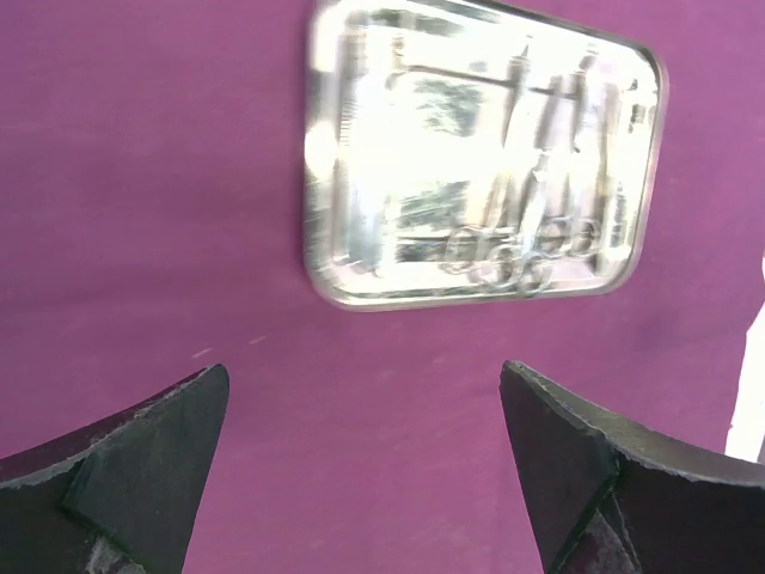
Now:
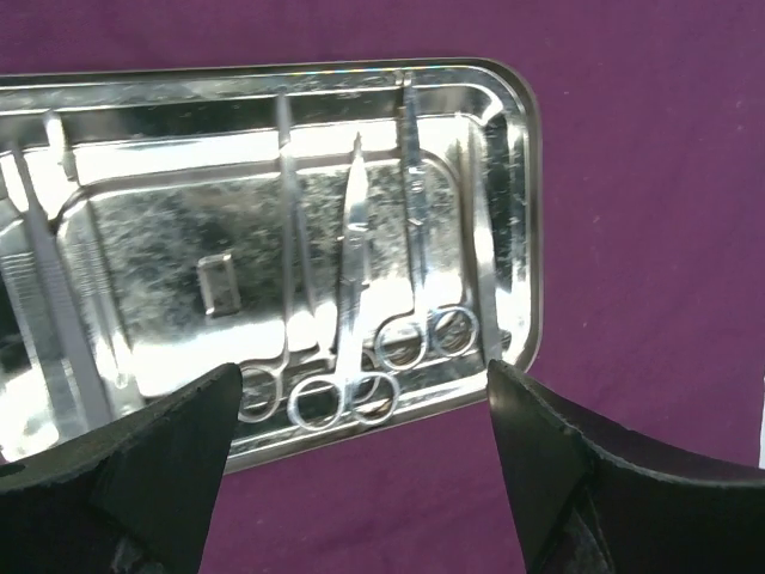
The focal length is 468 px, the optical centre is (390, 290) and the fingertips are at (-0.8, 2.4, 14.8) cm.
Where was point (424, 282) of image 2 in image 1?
[575, 197]
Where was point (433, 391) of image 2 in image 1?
[569, 280]
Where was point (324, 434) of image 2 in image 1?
[497, 296]
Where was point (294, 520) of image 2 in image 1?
[459, 364]
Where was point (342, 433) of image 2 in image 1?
[509, 296]
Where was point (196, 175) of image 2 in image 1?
[467, 77]
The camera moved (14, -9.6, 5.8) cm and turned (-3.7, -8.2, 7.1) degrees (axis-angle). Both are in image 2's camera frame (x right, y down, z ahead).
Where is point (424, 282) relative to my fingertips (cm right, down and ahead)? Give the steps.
Match in image 1: (575, 197)
Lens distortion: small
Without the rotation = (575, 197) rotated by (3.7, 8.2, -7.1) degrees = (645, 129)
Shift in x = 645 - 424 = 221 px
Pixels from centre = 645 - 390 = 255 px
Depth = (focal length * move right - pixels from centre * move ahead) / shift = (468 * 14 - 255 * 5.8) / 221 = (6552 - 1479) / 221 = 5073 / 221 = 23.0 cm
Right of the camera = (x - centre x) * depth / focal length = (424 - 390) * 23.0 / 468 = 1.7 cm
Down from the camera = (y - centre y) * depth / focal length = (282 - 290) * 23.0 / 468 = -0.4 cm
Offset = (right, down, depth) - fingertips = (1.7, -0.4, 23.0) - (-0.8, 2.4, 14.8) = (2.5, -2.8, 8.2) cm
Would the fingertips close on that exact spot? no
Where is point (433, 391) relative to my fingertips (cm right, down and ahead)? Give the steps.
Match in image 1: (569, 280)
Lens distortion: small
Without the rotation = (569, 280) rotated by (3.7, 8.2, -7.1) degrees = (647, 220)
Shift in x = 647 - 433 = 214 px
Pixels from centre = 647 - 390 = 257 px
Depth = (focal length * move right - pixels from centre * move ahead) / shift = (468 * 14 - 257 * 5.8) / 214 = (6552 - 1490.6) / 214 = 5061.4 / 214 = 23.7 cm
Right of the camera = (x - centre x) * depth / focal length = (433 - 390) * 23.7 / 468 = 2.2 cm
Down from the camera = (y - centre y) * depth / focal length = (391 - 290) * 23.7 / 468 = 5.1 cm
Offset = (right, down, depth) - fingertips = (2.2, 5.1, 23.7) - (-0.8, 2.4, 14.8) = (3.0, 2.7, 8.9) cm
Would the fingertips close on that exact spot? no
